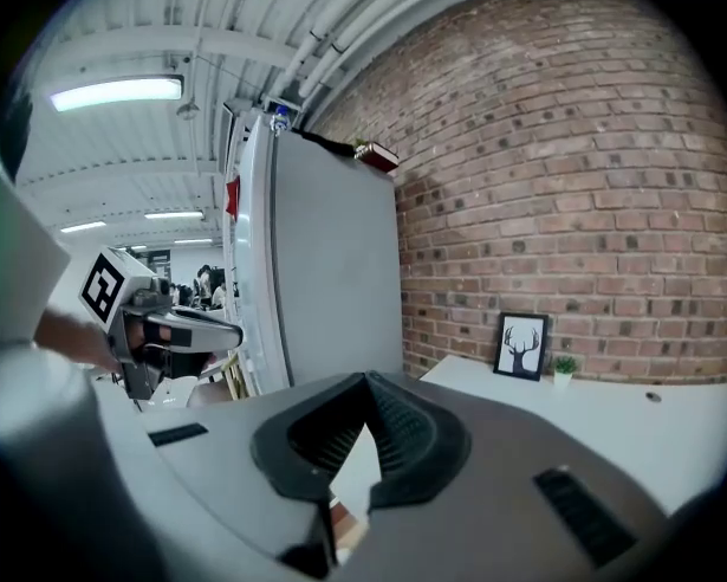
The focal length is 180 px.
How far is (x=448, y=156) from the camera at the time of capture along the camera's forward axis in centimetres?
55.6

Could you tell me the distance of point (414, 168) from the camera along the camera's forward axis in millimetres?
675

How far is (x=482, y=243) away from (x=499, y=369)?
424 mm

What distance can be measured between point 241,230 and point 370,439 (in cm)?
63.7

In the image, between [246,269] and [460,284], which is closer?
[246,269]

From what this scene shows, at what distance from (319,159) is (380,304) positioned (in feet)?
1.719

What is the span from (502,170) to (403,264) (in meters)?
0.529

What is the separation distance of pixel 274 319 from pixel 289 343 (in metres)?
0.073

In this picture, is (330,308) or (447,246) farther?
(447,246)

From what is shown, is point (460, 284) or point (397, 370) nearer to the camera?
point (460, 284)

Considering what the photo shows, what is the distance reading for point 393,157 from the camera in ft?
1.931

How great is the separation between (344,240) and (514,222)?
543 mm

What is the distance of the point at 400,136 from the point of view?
0.690m

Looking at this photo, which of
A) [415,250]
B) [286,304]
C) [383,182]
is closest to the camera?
[286,304]

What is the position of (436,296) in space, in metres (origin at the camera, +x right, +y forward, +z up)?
(0.293, 0.692, -0.022)

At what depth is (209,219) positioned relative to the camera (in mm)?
3213

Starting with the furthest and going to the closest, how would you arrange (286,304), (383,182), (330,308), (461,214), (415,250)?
(415,250)
(383,182)
(461,214)
(330,308)
(286,304)

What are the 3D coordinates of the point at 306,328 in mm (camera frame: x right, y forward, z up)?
(-150, 461, -99)

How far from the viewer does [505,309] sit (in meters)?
0.503

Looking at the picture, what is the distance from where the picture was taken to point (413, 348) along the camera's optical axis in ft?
2.647

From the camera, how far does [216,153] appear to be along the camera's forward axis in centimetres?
169.2

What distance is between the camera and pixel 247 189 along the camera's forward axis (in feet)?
1.216

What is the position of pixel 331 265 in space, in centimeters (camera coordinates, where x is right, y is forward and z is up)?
(-9.2, 50.9, 7.3)
